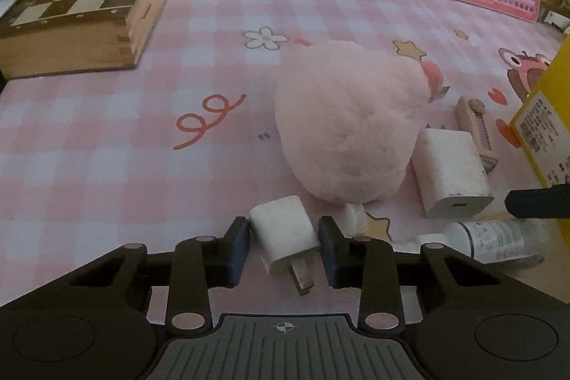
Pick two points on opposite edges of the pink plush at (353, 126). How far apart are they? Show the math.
True size ≈ 7.3 cm
Endpoints: (273, 104), (415, 143)
Size in pixels = √((415 − 273)² + (143 − 104)²) = 147 px
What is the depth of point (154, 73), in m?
0.24
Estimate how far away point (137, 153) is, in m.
0.19
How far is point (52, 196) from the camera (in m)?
0.16
